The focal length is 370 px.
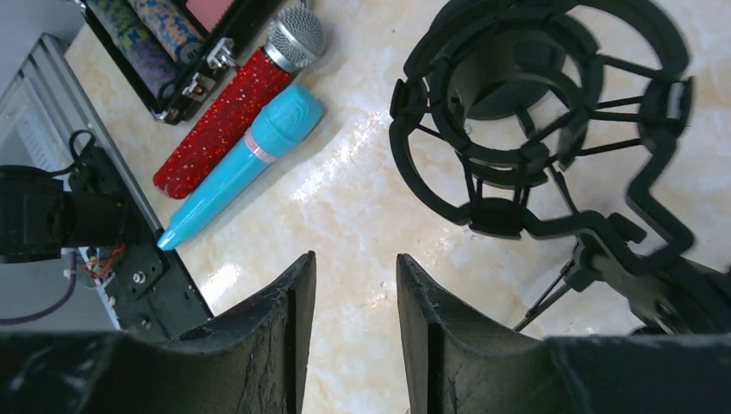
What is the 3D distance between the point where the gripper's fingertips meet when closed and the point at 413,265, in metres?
0.03

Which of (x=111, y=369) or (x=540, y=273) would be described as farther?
(x=540, y=273)

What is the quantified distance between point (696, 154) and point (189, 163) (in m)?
0.42

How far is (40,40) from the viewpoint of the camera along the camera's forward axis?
530 millimetres

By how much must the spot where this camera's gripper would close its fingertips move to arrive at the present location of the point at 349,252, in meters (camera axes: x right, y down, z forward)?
(-0.011, 0.019, 0.195)

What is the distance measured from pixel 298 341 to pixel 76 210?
406mm

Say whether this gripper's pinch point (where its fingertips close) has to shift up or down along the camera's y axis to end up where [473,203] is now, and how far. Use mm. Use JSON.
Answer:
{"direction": "up", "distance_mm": 22}

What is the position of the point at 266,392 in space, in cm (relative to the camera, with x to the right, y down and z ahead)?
(-1.9, 3.5, 7.0)

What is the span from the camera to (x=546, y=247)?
0.28 m

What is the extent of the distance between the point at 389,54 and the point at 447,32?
0.21m

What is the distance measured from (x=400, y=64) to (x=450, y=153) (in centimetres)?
9.4

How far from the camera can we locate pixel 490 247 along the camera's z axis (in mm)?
298

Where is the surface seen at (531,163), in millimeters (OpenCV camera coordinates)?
(52, -14, 117)

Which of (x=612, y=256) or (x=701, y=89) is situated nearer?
(x=612, y=256)

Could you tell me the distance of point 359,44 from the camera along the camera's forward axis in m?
0.35

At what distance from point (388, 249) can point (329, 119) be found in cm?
13.5

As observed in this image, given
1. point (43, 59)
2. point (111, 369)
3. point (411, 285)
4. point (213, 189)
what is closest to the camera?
point (111, 369)

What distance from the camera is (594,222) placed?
4.39 inches

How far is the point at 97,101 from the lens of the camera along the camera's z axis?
48.4cm

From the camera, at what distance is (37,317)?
0.50 meters

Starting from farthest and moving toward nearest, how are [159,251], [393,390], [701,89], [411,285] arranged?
[159,251] → [393,390] → [701,89] → [411,285]

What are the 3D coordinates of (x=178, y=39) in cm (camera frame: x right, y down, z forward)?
(-18.8, -17.0, 37.0)

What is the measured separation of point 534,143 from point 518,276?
19.9cm

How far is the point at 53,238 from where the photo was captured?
0.36 meters

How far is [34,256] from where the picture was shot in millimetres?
357

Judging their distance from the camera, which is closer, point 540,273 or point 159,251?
point 540,273

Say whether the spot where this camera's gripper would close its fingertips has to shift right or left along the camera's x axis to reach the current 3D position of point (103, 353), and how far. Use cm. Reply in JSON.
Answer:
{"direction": "left", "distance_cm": 1.9}
